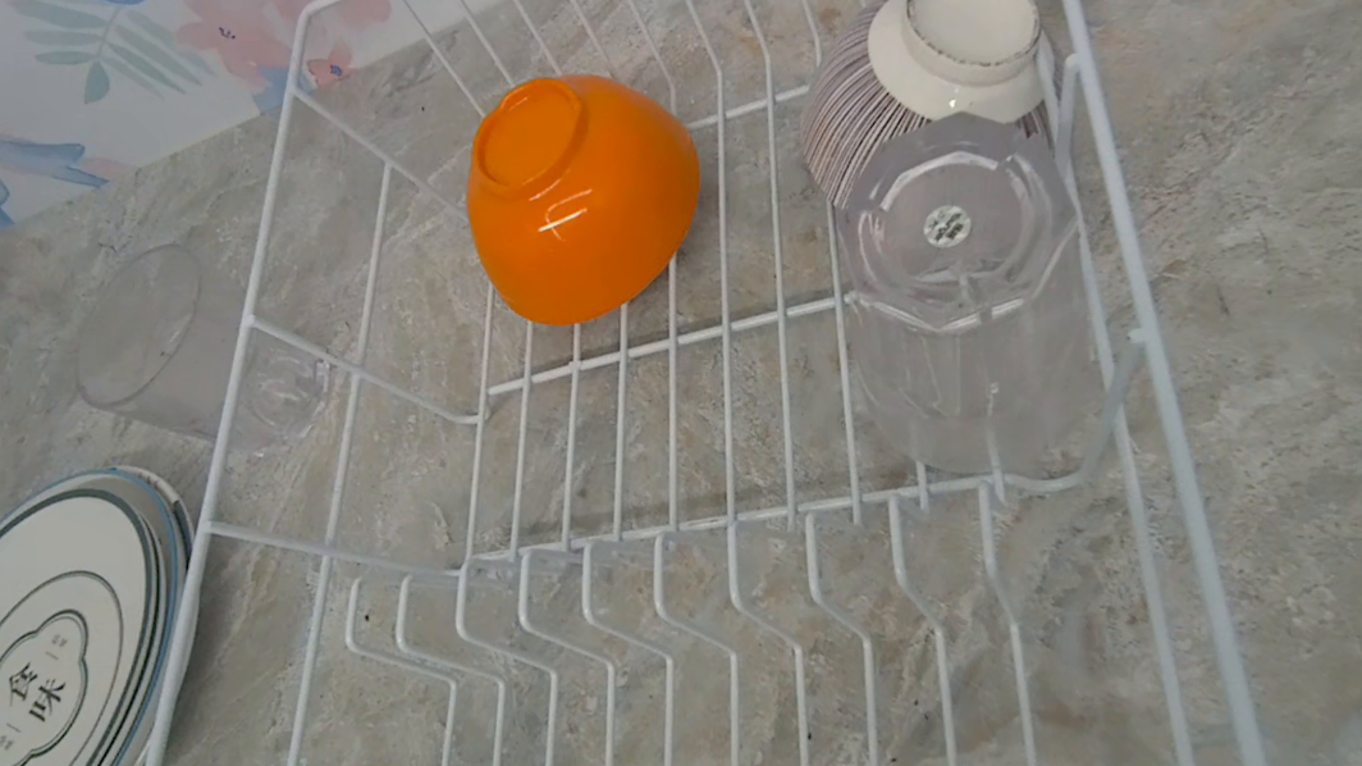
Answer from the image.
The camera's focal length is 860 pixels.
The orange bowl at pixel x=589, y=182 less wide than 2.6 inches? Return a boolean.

false

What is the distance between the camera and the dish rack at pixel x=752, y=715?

13.1 inches

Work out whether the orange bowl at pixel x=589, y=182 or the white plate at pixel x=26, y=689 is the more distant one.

the white plate

